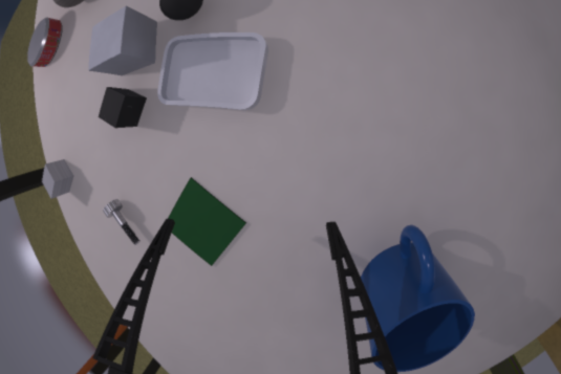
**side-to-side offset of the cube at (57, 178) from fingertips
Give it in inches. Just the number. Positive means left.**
+10.9

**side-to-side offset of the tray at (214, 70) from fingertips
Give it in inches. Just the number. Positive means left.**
+1.3

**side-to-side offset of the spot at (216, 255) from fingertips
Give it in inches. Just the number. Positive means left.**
+1.6

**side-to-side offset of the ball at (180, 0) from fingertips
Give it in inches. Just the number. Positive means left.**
+2.2

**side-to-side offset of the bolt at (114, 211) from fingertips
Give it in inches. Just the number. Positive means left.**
+6.4

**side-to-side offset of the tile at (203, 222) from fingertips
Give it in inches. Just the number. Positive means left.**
+1.9

